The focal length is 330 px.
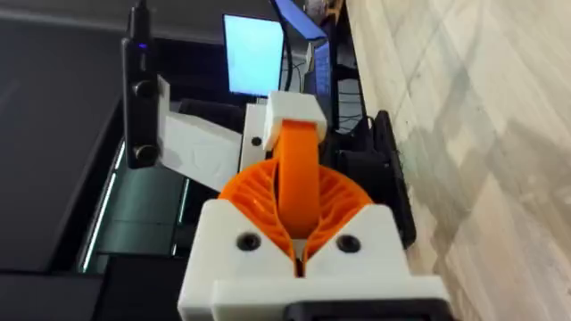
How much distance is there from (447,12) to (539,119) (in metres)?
0.179

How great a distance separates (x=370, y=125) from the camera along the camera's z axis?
0.521 metres

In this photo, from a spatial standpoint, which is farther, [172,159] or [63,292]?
[63,292]

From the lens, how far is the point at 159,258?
1893 millimetres

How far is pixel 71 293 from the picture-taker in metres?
2.194

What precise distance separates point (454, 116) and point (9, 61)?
3.979 meters

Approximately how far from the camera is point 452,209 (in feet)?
0.999

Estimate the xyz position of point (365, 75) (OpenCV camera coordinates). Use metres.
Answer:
(0.143, -0.152, 0.613)

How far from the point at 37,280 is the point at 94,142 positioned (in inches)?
44.23

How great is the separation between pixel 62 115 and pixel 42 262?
1.280 metres

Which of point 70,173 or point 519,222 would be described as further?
point 70,173

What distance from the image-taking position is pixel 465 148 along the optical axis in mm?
295

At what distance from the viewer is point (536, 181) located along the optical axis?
21.6 centimetres

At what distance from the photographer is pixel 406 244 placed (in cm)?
37.8

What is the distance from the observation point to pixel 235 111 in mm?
342

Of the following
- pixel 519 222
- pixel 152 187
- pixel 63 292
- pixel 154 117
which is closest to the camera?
pixel 519 222

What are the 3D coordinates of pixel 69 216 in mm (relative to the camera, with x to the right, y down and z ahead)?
(-1651, 454, 2443)

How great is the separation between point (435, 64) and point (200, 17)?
351.6cm

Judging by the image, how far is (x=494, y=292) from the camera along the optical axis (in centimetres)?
24.3

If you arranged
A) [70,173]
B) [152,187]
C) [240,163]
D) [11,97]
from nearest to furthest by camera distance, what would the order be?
[240,163] → [70,173] → [11,97] → [152,187]

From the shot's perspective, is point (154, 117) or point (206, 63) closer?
point (154, 117)

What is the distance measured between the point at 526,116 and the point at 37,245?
9.660 feet

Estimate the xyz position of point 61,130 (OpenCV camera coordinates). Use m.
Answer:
(-1.954, -0.216, 2.789)
